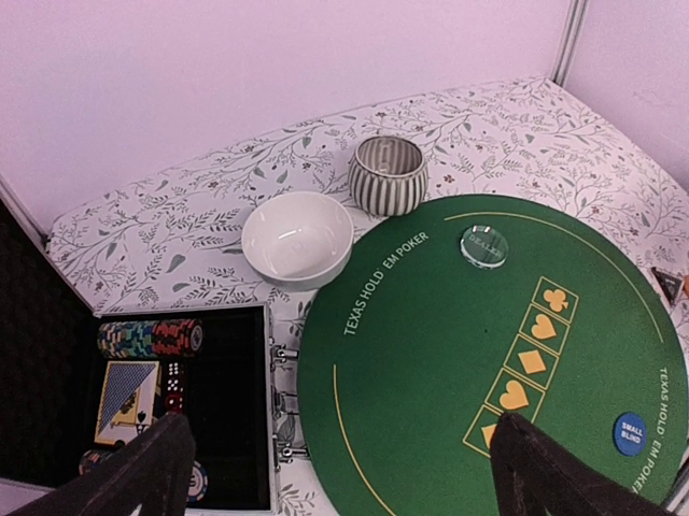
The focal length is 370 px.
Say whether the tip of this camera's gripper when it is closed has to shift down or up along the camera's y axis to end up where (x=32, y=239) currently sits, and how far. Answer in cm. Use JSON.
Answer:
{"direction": "up", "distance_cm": 6.4}

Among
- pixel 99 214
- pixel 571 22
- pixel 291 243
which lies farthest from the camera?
pixel 571 22

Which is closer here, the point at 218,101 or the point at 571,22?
the point at 218,101

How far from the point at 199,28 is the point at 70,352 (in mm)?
433

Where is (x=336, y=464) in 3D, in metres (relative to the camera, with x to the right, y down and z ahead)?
(-0.004, 0.187, 0.288)

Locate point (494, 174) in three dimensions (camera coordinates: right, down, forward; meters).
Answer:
(0.233, -0.119, 0.517)

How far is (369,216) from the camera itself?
467 millimetres

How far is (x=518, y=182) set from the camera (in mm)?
505

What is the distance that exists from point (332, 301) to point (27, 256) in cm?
31.0

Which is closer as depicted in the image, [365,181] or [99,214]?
[365,181]

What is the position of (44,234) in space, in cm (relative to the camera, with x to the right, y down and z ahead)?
(-52.0, -3.2, 49.9)

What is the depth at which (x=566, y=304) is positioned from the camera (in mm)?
376

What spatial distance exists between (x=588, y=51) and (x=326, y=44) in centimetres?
64.9

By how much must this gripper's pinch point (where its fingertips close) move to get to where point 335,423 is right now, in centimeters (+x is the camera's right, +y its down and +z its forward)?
(-0.6, 10.4, 21.8)

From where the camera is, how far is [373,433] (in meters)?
0.306

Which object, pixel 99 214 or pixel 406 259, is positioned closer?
pixel 406 259

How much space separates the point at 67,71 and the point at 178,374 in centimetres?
41.9

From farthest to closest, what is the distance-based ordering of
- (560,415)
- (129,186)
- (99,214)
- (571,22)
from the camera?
(571,22) → (129,186) → (99,214) → (560,415)

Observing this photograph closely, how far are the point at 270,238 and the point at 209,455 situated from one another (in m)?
0.236

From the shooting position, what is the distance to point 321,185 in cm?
50.6

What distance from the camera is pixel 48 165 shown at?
0.432 metres

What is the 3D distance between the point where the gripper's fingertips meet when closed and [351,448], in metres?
0.239

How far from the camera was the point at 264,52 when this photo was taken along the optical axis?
0.482m

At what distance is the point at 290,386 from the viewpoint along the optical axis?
1.114 ft

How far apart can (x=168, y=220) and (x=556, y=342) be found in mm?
517

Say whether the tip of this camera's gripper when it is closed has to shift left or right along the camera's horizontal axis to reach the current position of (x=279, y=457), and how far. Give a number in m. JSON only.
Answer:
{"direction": "left", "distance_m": 0.053}

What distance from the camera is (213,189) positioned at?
0.511m
